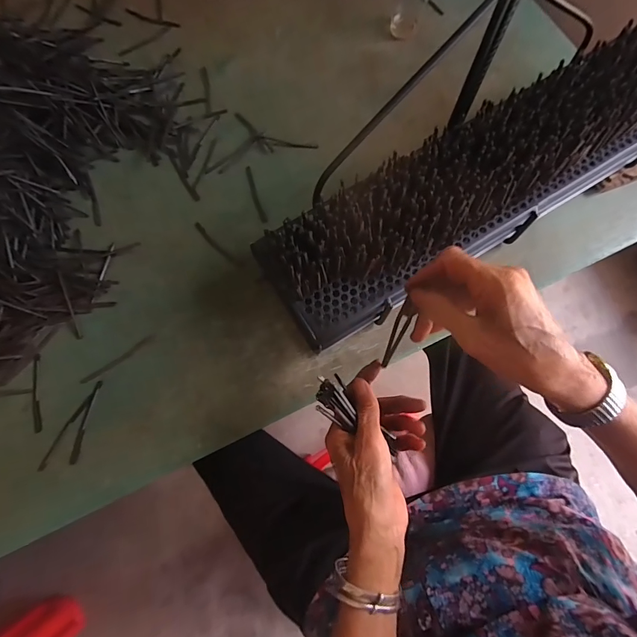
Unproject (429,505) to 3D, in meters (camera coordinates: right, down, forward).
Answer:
(0.139, 0.234, 0.457)

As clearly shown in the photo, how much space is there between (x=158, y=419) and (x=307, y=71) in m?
0.58

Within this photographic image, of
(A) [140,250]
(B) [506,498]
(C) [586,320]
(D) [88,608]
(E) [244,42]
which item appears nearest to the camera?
(B) [506,498]

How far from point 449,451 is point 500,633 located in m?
0.26

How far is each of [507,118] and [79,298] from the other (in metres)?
0.57

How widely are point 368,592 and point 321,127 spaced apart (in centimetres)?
58.3

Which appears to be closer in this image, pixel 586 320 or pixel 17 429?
pixel 17 429

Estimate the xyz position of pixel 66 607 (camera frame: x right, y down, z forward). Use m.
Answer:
(-0.637, 0.731, 0.924)

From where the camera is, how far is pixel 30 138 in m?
0.51

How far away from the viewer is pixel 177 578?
0.95 meters

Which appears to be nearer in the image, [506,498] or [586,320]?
[506,498]

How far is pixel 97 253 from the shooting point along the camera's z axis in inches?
20.05

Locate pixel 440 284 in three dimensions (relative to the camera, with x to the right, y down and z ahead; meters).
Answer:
(0.097, -0.027, 0.290)

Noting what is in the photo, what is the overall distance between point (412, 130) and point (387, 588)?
22.51 inches

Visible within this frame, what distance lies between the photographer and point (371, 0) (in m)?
0.63

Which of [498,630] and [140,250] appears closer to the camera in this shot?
[498,630]

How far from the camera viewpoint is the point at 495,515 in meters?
0.41

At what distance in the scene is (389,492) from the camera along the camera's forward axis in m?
0.30

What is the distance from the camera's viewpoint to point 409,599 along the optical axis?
34.2cm

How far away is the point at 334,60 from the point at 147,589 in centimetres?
127.7

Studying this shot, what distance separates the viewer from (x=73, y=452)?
0.44 m

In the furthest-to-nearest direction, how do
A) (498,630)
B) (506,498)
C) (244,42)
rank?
(244,42)
(506,498)
(498,630)

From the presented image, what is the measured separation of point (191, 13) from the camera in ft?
2.08
